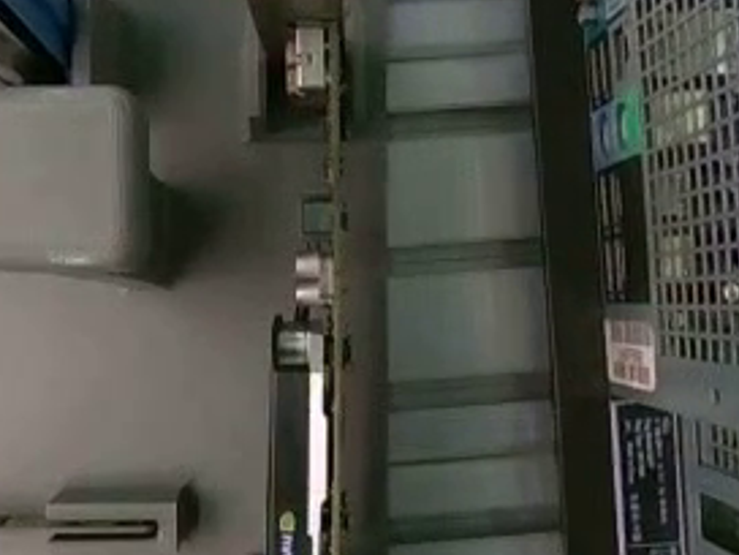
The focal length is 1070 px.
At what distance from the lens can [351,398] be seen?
31.0 centimetres

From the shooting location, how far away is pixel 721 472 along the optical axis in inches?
11.15

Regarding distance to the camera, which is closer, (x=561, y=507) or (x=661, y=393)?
(x=661, y=393)

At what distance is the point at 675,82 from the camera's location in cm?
24.4

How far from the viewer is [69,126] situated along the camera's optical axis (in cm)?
16.7

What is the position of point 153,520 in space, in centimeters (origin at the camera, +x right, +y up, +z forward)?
(-5.8, -6.5, 28.1)

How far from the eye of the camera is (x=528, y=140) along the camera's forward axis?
32.0 cm

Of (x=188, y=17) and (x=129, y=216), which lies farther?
(x=188, y=17)

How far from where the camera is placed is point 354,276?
308 mm

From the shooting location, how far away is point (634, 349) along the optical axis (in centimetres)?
28.3

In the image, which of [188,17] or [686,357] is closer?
[686,357]

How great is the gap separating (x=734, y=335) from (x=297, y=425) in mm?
93

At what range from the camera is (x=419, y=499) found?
12.48 inches

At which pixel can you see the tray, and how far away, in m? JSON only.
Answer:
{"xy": [131, 450], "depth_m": 0.304}

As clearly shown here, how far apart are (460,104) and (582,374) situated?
0.086 m

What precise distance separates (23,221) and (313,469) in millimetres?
94

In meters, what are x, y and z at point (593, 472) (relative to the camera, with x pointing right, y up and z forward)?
(0.063, -0.055, 0.303)

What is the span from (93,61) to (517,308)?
139 mm
